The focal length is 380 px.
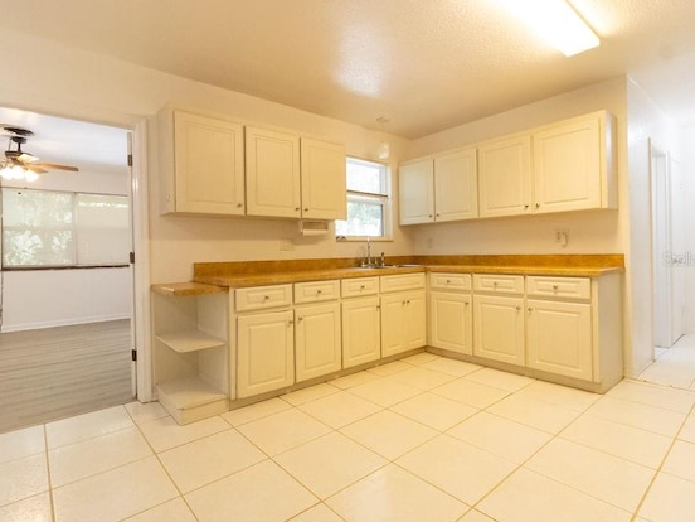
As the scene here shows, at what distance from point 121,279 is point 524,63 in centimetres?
651

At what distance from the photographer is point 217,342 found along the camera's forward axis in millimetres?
2613

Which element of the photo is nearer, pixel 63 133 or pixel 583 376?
pixel 583 376

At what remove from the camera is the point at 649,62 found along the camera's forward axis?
9.47ft

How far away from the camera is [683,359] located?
3.61 m

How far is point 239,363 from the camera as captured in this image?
257cm

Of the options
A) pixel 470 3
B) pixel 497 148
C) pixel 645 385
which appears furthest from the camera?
pixel 497 148

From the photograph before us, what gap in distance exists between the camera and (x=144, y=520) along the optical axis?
4.99 ft

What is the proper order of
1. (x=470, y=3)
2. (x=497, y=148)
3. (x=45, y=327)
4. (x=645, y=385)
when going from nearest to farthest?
(x=470, y=3)
(x=645, y=385)
(x=497, y=148)
(x=45, y=327)

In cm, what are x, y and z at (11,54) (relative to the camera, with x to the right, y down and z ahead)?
(-206, -126, 226)

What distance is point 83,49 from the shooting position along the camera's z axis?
2.48 m

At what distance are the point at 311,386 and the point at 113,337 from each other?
3404 mm

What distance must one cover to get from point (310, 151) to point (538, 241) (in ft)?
7.52

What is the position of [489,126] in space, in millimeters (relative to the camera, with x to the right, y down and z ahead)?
(1467, -1394, 3978)

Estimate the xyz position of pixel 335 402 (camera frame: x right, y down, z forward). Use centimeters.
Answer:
(-9, 101, 270)

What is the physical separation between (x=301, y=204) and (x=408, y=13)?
160cm

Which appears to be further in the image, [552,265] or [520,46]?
[552,265]

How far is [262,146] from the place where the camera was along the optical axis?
3005 mm

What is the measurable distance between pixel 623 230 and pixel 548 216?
598 mm

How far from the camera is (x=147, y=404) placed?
2.73m

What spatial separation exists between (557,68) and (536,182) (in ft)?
2.88

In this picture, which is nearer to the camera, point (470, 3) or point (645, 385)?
point (470, 3)

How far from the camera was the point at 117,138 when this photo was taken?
14.4 feet
